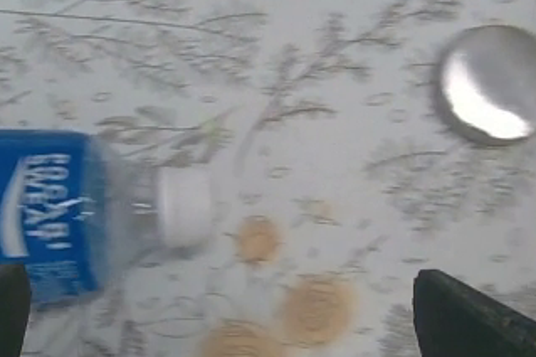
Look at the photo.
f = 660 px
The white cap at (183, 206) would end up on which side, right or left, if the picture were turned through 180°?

right

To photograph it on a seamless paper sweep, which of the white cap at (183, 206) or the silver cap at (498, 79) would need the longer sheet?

the silver cap

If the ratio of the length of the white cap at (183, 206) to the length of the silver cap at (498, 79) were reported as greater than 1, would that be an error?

yes

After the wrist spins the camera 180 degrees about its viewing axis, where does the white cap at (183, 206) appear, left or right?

right

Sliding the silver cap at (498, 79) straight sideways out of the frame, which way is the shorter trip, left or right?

right

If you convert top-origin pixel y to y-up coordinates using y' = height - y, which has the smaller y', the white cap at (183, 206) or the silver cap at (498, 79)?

the white cap

